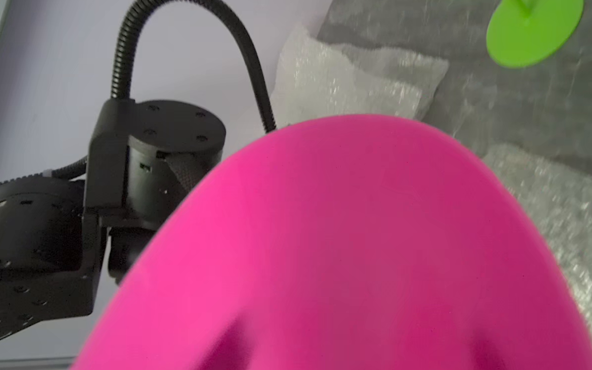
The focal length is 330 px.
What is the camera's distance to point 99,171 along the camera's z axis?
0.199 m

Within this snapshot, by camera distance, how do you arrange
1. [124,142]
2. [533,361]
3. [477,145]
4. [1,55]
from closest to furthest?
[533,361], [124,142], [477,145], [1,55]

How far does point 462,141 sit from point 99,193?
25.9cm

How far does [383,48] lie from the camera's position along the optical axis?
1.220 feet

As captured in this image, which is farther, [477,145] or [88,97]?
[88,97]

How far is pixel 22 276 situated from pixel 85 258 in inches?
1.09

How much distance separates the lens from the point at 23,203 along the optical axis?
0.757ft

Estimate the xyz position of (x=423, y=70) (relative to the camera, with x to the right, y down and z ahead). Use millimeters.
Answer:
(131, -109, 317)

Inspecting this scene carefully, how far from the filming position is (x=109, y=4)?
503mm

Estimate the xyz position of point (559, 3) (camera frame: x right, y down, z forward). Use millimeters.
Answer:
(199, -128, 215)

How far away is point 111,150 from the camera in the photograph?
0.200m

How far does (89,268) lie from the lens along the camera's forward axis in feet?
0.696

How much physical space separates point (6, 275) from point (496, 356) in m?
0.233

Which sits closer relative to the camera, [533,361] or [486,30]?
[533,361]

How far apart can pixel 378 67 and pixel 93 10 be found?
406mm

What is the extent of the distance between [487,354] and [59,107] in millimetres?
609

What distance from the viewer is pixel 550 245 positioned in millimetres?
196

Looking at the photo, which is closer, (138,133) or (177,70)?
(138,133)

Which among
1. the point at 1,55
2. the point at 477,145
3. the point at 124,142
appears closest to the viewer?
the point at 124,142

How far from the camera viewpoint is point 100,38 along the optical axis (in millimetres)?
515

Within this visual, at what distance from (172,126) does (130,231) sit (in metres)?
0.061

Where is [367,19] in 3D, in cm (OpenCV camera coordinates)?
(9.9, -21.1, 43.1)

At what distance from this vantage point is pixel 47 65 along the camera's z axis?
1.674ft
